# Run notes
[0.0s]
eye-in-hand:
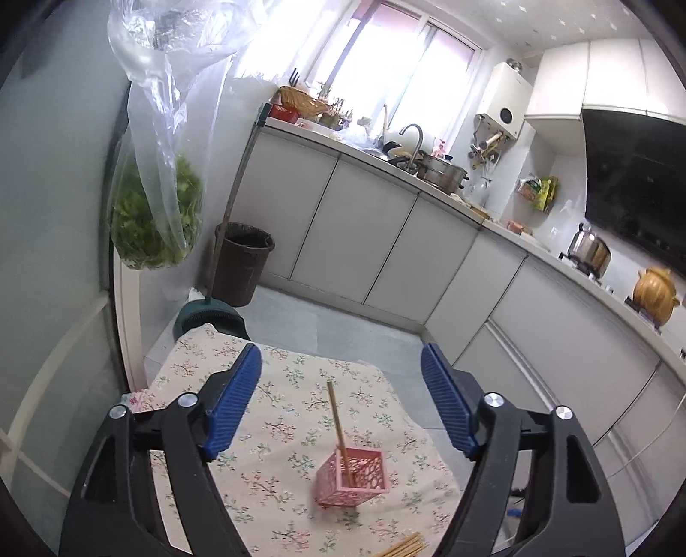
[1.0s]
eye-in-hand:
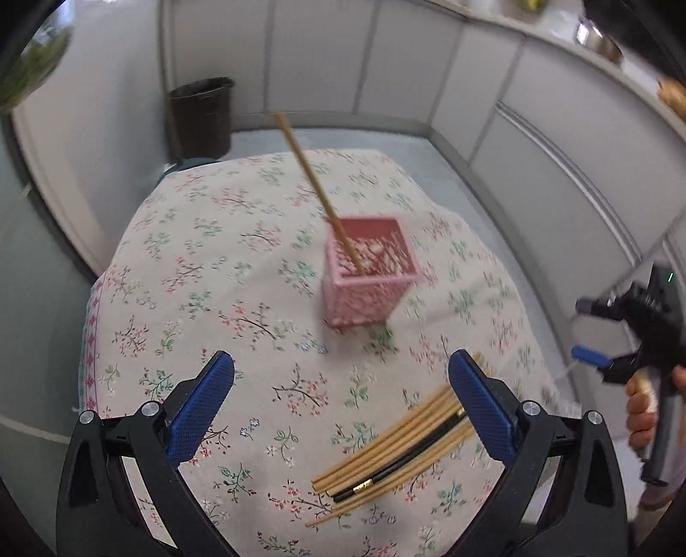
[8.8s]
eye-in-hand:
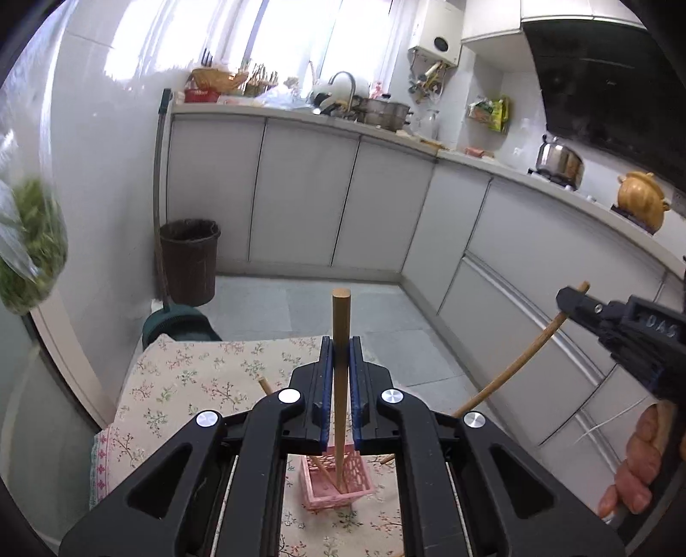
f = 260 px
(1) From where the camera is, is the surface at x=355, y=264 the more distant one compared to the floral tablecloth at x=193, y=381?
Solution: Yep
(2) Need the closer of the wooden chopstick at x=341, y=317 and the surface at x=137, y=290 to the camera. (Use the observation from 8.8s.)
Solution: The wooden chopstick at x=341, y=317
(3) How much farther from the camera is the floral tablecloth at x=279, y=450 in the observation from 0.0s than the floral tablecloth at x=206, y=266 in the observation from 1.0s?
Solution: 2.3 in
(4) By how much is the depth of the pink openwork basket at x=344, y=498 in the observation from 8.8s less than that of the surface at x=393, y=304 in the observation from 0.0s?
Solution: 46.9 in
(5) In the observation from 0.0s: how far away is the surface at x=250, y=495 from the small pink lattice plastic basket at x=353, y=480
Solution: Approx. 6.6 in
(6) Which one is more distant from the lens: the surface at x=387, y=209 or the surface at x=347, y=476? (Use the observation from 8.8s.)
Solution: The surface at x=387, y=209
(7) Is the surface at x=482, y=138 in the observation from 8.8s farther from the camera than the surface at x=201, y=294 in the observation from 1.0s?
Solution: Yep
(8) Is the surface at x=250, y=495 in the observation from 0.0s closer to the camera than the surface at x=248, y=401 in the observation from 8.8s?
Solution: Yep
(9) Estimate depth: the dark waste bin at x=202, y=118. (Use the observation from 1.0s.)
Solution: Approx. 26.7 in
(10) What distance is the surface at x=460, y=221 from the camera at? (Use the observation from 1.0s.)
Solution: Approx. 17.2 in
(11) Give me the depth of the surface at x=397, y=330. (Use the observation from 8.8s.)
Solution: Approx. 44.4 in
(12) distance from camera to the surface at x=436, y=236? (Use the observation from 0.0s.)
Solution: Approx. 49.1 in
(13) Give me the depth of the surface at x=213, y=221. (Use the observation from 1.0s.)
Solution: Approx. 13.4 in
